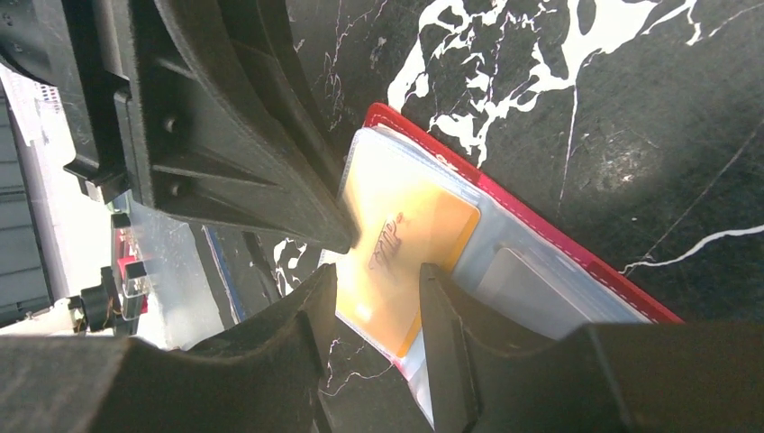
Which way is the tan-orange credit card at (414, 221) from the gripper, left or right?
right
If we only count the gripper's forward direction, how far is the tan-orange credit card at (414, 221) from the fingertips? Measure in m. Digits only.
0.014
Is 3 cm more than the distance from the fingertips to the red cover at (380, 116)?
No
